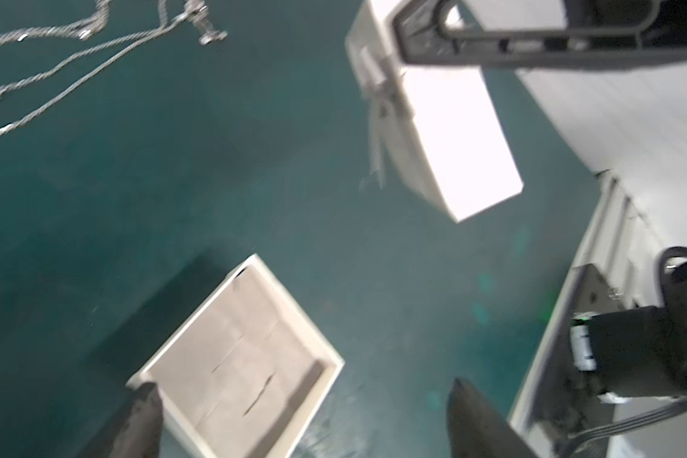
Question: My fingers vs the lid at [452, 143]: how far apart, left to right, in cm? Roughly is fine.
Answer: right 5

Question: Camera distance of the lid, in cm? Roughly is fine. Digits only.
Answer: 13

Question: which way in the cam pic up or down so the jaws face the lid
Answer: up

